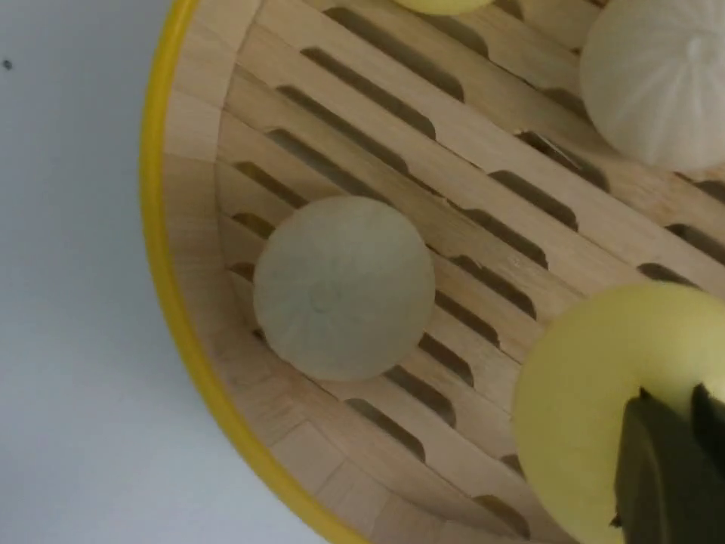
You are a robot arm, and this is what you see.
**Which of these two is further from the camera: pixel 63,478, pixel 344,517?**
Pixel 63,478.

**How far away does pixel 152,468 sit from the point where this was shot?**
0.286 meters.

**What depth does the camera see pixel 443,395 at?**
0.210 meters.

**Can you tell how far pixel 23,400 is from the camera?**
0.308 meters.

**Checking: how far is pixel 108,316 from my camera right now?**
0.294 meters.

**dist pixel 63,478 to pixel 23,400?**
0.039 meters.

**Check: pixel 306,403 nearer than 0.5 meters to camera? Write 1 for yes and 0 for no.**
1

**Distance from pixel 443,395 to pixel 306,403?**
0.043 meters.

